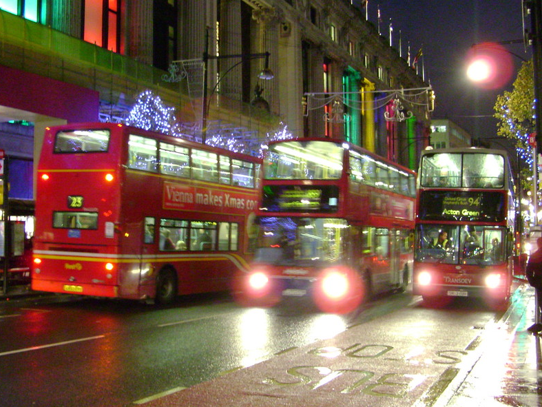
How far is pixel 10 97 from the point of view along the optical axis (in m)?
21.2

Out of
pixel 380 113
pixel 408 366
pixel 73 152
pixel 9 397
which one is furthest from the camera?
pixel 380 113

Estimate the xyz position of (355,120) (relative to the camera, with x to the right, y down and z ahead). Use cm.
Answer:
(793, -779, 6175)

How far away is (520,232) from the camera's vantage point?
70.3 feet

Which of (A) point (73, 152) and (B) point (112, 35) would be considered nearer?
(A) point (73, 152)

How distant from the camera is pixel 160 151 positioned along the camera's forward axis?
16.9 meters

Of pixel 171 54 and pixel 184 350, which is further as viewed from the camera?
pixel 171 54

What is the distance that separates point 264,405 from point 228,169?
13.7 m

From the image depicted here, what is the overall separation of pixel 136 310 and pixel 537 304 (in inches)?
381

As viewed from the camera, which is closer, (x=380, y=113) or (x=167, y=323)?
(x=167, y=323)

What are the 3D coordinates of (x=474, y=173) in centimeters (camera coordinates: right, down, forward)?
(561, -83, 1814)

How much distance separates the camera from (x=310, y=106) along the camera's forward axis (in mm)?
50855

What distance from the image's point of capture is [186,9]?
35.7 meters

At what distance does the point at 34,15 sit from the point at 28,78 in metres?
5.75

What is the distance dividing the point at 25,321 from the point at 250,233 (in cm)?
641

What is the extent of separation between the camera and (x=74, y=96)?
23.7 metres

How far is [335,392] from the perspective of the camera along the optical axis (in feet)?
25.8

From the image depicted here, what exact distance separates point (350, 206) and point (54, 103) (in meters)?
11.5

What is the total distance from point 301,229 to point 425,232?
3.61 m

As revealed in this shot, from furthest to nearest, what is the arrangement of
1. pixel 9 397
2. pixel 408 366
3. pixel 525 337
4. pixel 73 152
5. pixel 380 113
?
pixel 380 113, pixel 73 152, pixel 525 337, pixel 408 366, pixel 9 397

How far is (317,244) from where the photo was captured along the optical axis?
1732cm

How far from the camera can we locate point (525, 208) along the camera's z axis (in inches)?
2941

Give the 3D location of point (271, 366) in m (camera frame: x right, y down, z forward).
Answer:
(0.01, 2.31, 9.28)
